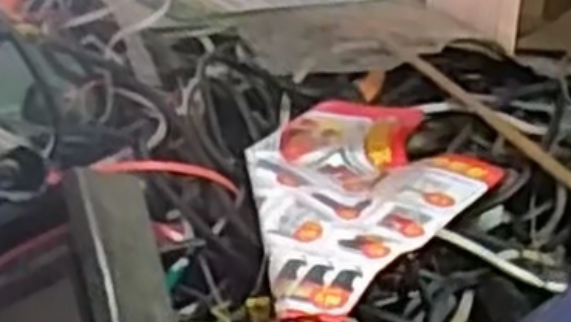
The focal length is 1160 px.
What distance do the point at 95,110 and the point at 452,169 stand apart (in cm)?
29.3

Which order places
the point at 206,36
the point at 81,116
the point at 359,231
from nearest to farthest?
the point at 359,231 < the point at 81,116 < the point at 206,36

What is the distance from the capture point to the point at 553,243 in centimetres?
91.8

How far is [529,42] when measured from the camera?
99.5cm

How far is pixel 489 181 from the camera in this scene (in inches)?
34.93

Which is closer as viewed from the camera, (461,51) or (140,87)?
(140,87)

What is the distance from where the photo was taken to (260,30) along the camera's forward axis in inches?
42.12

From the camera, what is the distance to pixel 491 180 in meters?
0.891

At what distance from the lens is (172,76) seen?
980 mm

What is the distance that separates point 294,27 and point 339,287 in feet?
1.444

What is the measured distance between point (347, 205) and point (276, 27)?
1.034ft

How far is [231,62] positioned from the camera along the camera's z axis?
95.8 cm

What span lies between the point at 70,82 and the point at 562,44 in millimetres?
416

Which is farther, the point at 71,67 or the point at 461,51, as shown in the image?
the point at 461,51

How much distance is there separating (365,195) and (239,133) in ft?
0.542

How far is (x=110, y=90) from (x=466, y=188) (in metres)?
0.304

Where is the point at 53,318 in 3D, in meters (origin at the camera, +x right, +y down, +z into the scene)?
(-0.117, 0.079, 0.592)

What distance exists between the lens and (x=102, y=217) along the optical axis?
57.0 cm

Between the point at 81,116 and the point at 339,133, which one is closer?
the point at 339,133

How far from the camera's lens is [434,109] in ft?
3.223

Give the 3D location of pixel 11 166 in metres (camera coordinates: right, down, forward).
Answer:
(-0.135, 0.003, 0.582)

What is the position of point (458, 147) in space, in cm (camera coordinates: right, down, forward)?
(14.4, -1.1, 95.7)

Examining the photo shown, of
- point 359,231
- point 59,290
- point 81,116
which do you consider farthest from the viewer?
point 81,116
